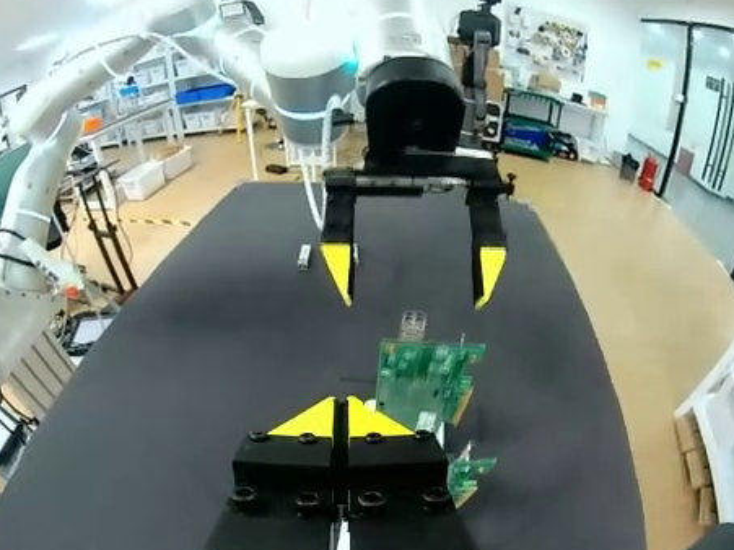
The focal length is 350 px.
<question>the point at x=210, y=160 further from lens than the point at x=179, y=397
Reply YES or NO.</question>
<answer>YES</answer>
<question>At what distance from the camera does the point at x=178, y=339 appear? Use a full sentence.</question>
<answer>The range from the camera to the point at x=178, y=339 is 38.4 cm.</answer>
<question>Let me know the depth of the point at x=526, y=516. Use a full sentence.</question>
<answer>Relative to the camera, the point at x=526, y=516 sits at a depth of 22.6 cm.</answer>
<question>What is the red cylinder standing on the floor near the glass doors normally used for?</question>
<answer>It looks like a fire extinguisher, which is used for putting out small fires.</answer>
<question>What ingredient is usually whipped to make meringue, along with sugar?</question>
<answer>Egg whites</answer>
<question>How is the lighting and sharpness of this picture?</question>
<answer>The room is brightly lit, with some washed-out areas near the top, and the image is a little soft.</answer>
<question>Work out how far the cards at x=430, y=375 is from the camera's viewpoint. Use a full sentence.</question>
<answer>Seen from the camera, the cards at x=430, y=375 lies at a depth of 22.1 cm.</answer>
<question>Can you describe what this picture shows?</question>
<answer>Robot arms and black grippers with yellow tips are over a dark table holding green circuit boards, in a workshop with shelves and glass doors.</answer>
